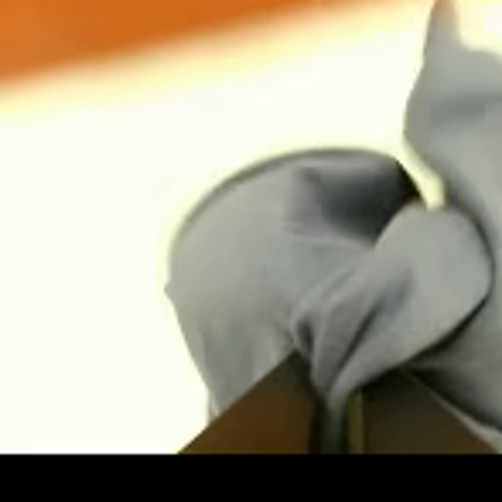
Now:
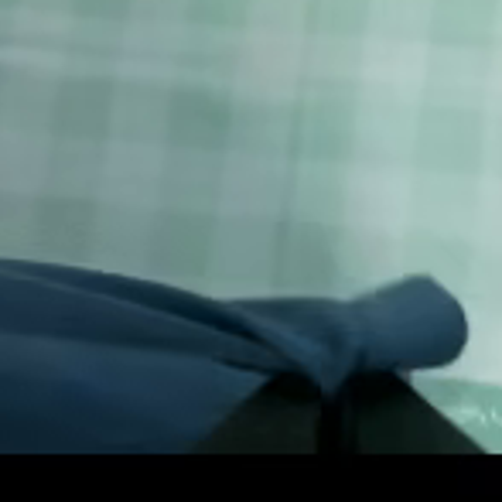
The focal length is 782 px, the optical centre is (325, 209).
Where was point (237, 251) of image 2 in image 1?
out of view
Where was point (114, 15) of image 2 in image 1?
out of view
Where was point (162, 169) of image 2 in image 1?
out of view
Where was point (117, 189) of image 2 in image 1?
out of view
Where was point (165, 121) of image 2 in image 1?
out of view
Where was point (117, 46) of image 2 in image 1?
out of view
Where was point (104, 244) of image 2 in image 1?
out of view
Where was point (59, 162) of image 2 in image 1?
out of view
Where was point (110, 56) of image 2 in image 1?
out of view
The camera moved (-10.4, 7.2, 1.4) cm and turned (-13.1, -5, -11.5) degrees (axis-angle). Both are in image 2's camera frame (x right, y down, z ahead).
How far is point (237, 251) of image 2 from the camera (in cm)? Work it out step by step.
In image 1: out of view, so can't triangulate
Depth ≈ 48.9 cm
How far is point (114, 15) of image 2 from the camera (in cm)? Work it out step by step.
In image 1: out of view, so can't triangulate
Depth ≈ 51.1 cm
